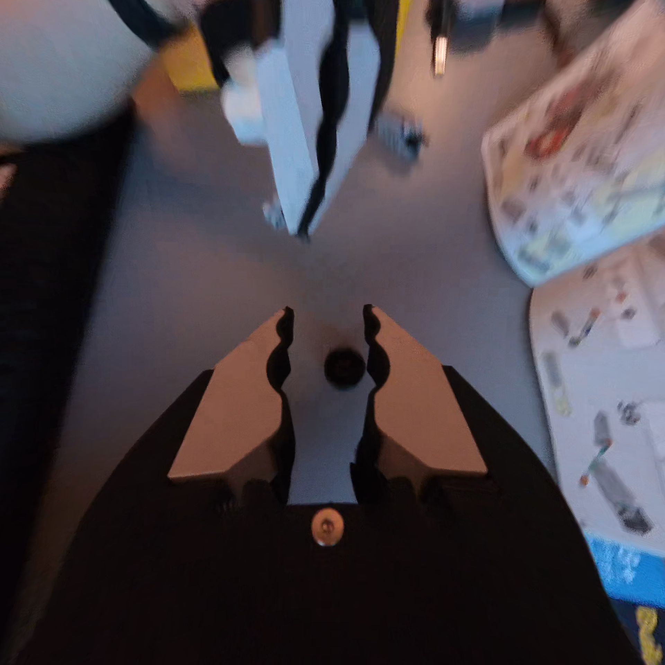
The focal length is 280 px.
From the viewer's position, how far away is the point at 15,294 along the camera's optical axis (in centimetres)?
22.0

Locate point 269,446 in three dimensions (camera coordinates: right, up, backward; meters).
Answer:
(-0.016, -0.028, -0.069)

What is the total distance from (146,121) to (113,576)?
42.3 cm

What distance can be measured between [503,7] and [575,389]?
491mm

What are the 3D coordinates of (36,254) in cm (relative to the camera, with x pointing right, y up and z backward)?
(-24.7, 6.5, -23.2)

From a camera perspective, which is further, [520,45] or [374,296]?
[520,45]

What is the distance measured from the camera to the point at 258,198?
0.915ft

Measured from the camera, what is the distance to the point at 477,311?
0.785ft

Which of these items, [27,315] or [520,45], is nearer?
[27,315]

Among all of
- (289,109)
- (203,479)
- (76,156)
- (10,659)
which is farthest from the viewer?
(76,156)

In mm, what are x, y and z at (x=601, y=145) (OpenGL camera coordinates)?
(184, 128, -191)

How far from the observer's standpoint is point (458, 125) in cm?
31.1

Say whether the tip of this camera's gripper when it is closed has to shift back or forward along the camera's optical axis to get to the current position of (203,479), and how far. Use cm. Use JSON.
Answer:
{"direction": "back", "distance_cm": 9.1}

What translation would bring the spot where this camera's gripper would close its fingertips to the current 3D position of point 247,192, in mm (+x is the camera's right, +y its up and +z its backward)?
(-84, 128, -128)

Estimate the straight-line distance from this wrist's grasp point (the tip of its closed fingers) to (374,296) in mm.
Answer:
100

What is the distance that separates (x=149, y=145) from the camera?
30.2cm

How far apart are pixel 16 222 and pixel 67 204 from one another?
0.042 metres

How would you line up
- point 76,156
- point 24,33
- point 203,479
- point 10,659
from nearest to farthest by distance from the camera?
point 203,479 < point 10,659 < point 24,33 < point 76,156

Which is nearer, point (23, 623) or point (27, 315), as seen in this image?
point (23, 623)

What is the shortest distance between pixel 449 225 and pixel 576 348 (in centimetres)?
14.7

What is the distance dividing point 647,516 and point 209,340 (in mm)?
303

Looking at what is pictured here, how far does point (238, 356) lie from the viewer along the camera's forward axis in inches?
3.90

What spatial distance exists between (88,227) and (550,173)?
0.391 meters

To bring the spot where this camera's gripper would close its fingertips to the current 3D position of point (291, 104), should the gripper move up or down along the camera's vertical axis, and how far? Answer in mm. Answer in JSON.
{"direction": "up", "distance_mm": 78}

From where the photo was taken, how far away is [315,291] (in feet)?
0.806

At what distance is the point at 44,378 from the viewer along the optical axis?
0.666 ft

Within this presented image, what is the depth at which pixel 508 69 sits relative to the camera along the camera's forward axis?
0.341 metres
